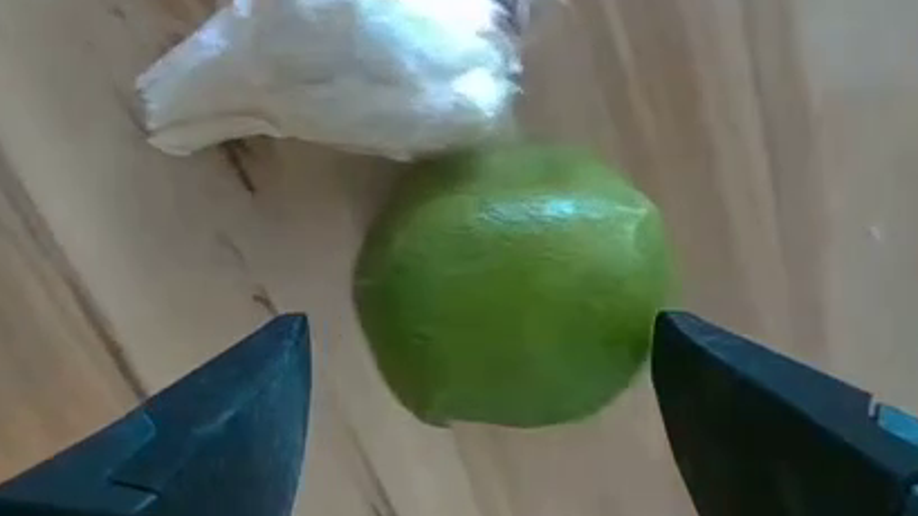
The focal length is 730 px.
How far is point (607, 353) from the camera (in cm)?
11.0
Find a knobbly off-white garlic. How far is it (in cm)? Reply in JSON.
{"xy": [335, 30], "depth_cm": 9.5}
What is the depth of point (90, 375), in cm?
15.1
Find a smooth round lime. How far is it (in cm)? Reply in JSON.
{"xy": [515, 283], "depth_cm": 10.5}
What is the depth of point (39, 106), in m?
0.131
